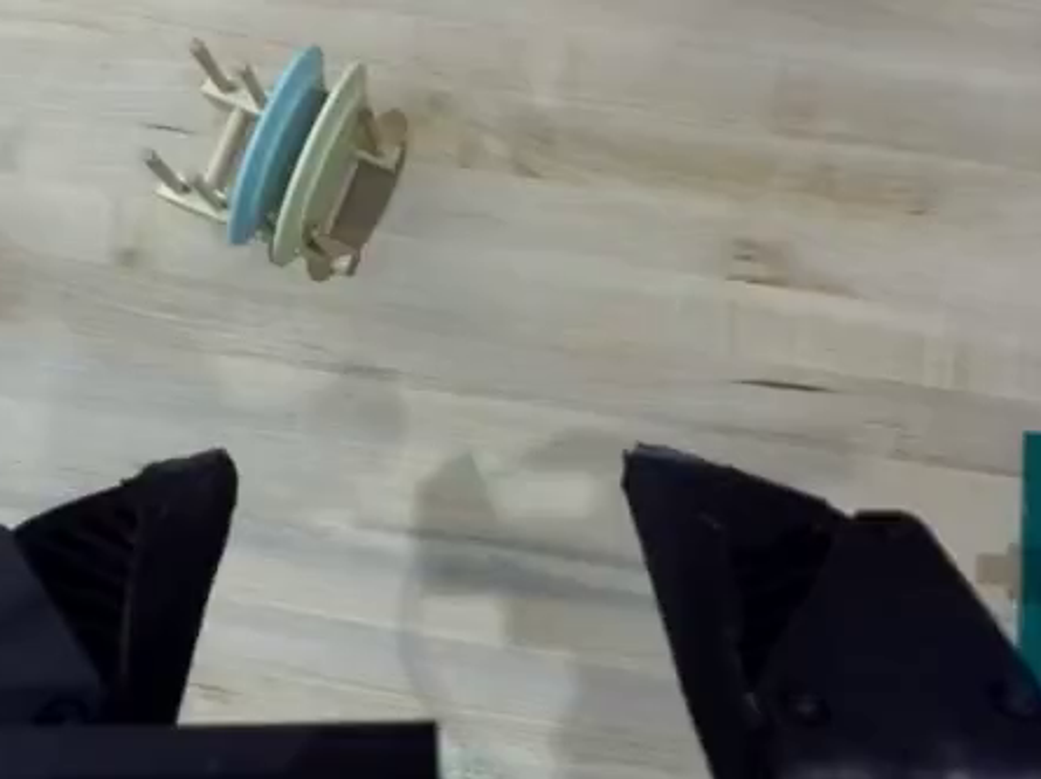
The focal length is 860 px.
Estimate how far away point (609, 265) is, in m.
0.515
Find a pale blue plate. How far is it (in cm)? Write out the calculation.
Location: (298, 97)
Edges: (234, 244), (317, 48)
Size in pixels = sqrt((317 - 234)^2 + (244 - 48)^2) = 213 px
Actual size ≈ 10.7 cm
Depth = focal length * actual size / size in pixels = 860 * 10.7 / 213 = 43.2 cm
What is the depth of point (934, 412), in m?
0.499
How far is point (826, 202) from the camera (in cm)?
51.0
